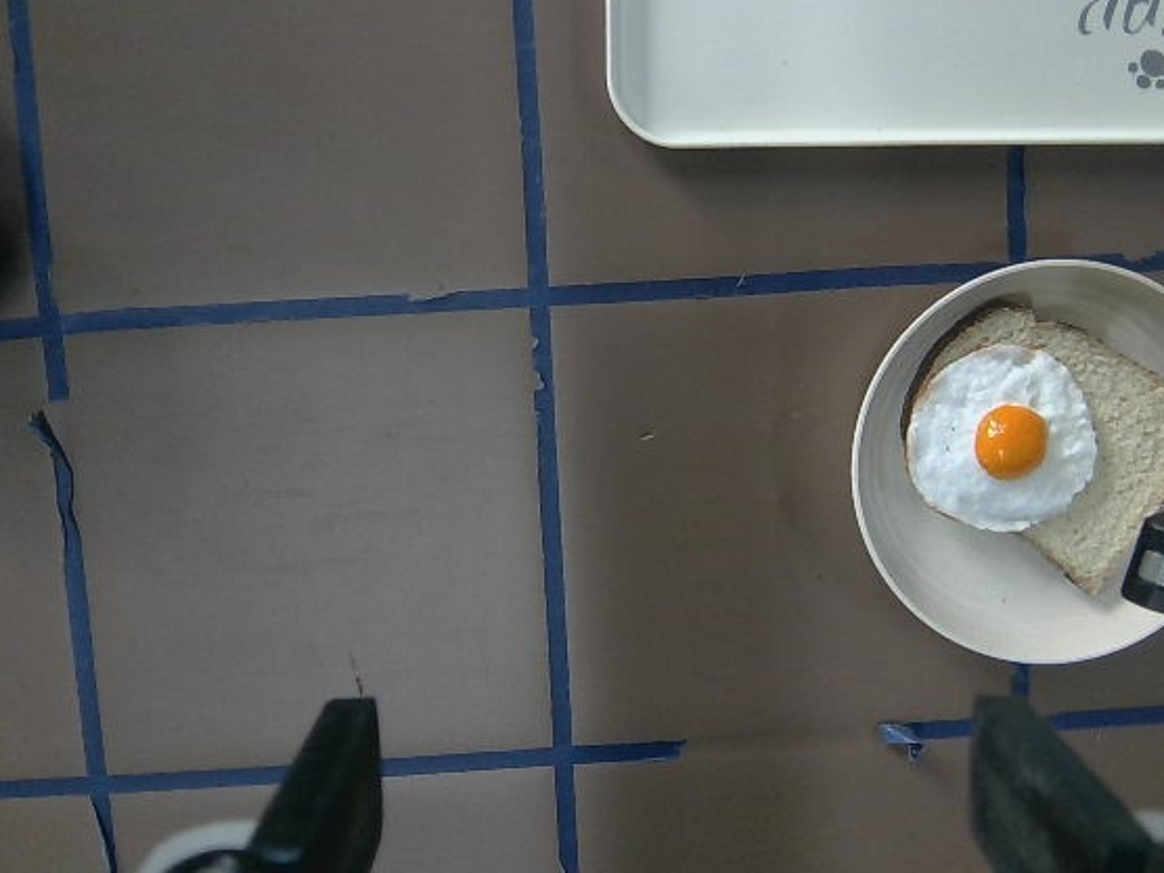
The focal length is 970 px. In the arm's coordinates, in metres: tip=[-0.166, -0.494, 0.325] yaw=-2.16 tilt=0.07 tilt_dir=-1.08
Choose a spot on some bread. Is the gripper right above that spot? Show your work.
Bread: at (1156, 432)
Where the gripper would land: (599, 456)
Offset right in the image ≈ 0.272 m
Offset up in the image ≈ 0.009 m
Image right, in the arm's axes = (cos(yaw), sin(yaw)) = (cos(-2.16), sin(-2.16)) = (-0.556, -0.831)
Image up, in the arm's axes = (-sin(yaw), cos(yaw)) = (0.831, -0.556)
Move = offset right * image right + offset up * image up = 0.272 * (-0.556, -0.831) + 0.009 * (0.831, -0.556) = (-0.144, -0.231) m
New position = tip + move = (-0.166, -0.494) + (-0.144, -0.231) = (-0.310, -0.725) m
Length of the move = sqrt((-0.144)^2 + (-0.231)^2) = 0.272 m
Lined up (within 0.02 m)? 0.272 >= 0.02, so no
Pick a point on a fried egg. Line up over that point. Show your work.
Fried egg: at (1001, 444)
Where the gripper would land: (599, 456)
Offset right in the image ≈ 0.188 m
Offset up in the image ≈ 0.007 m
Image right, in the arm's axes = (cos(yaw), sin(yaw)) = (cos(-2.16), sin(-2.16)) = (-0.556, -0.831)
Image up, in the arm's axes = (-sin(yaw), cos(yaw)) = (0.831, -0.556)
Move = offset right * image right + offset up * image up = 0.188 * (-0.556, -0.831) + 0.007 * (0.831, -0.556) = (-0.099, -0.160) m
New position = tip + move = (-0.166, -0.494) + (-0.099, -0.160) = (-0.265, -0.654) m
Length of the move = sqrt((-0.099)^2 + (-0.160)^2) = 0.188 m
Already lined up (within 0.02 m)? 0.188 >= 0.02, so no
